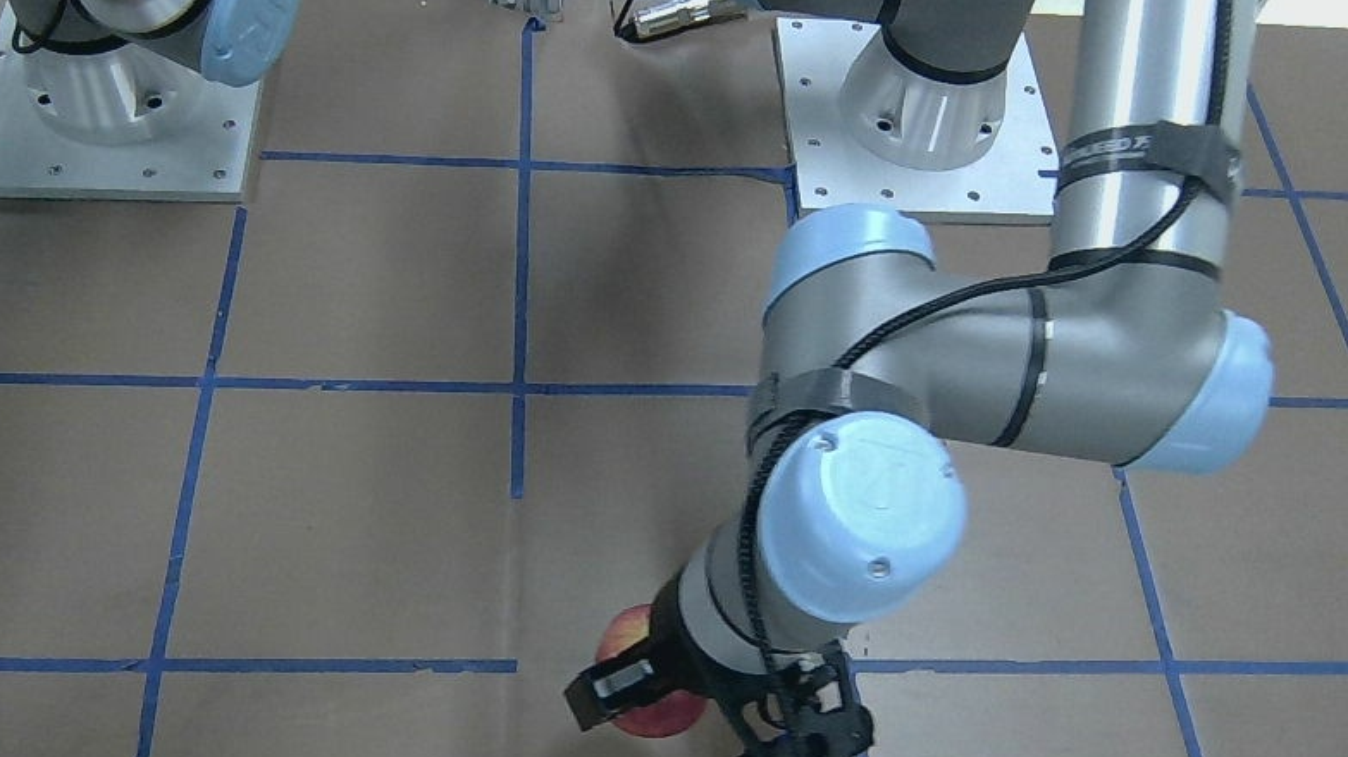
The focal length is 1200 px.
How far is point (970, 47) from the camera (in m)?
0.992
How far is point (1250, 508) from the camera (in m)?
0.945
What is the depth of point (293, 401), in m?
0.956
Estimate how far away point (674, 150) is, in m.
1.106
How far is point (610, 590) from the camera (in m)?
0.890
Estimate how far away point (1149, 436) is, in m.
0.528
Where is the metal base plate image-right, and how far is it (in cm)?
(1016, 176), 109.4 cm
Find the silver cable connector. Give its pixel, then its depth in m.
(663, 16), 1.170 m
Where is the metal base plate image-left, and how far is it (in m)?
(0, 141), 1.063 m
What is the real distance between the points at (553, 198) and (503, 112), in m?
0.112
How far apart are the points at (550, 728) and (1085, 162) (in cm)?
50.0
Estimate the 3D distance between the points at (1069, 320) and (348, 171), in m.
0.740
